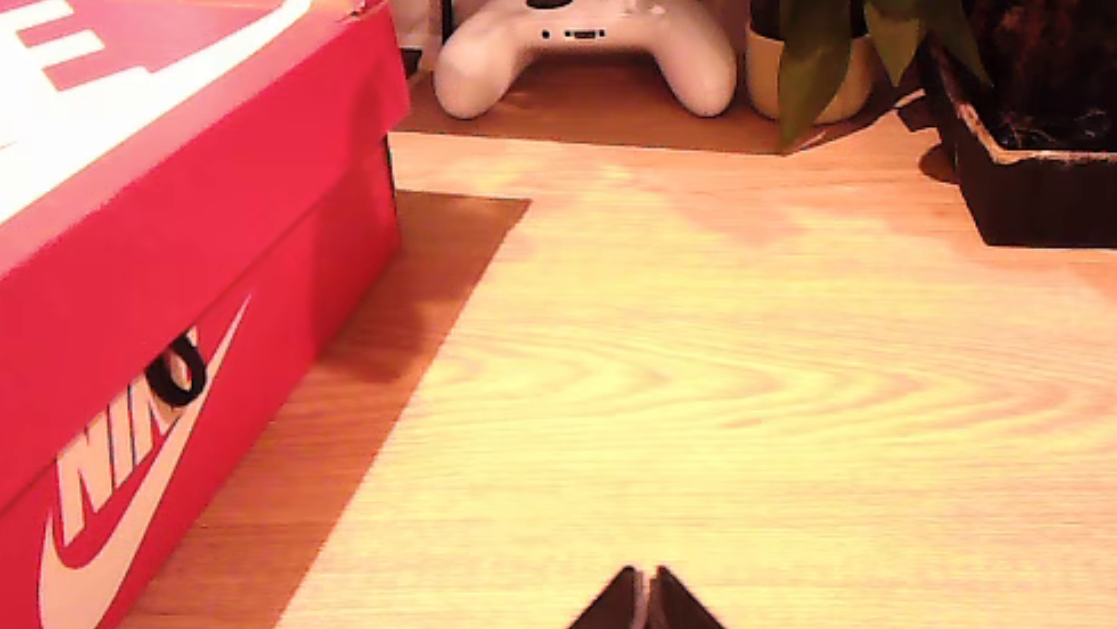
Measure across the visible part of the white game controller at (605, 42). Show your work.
Real size ≈ 14.7 cm
Opposite edges: (445, 44), (727, 42)
Size in pixels = √((727 - 445)² + (44 - 42)²) = 282 px
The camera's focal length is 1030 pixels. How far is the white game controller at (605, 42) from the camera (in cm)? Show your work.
Distance from the camera = focal length × real size / size in pixels = 1030 × 14.7 / 282 = 53.7 cm
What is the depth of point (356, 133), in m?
0.367
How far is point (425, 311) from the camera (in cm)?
40.4
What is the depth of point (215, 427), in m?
0.316
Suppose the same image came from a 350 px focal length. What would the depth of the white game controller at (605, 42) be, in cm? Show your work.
Distance from the camera = focal length × real size / size in pixels = 350 × 14.7 / 282 = 18.2 cm
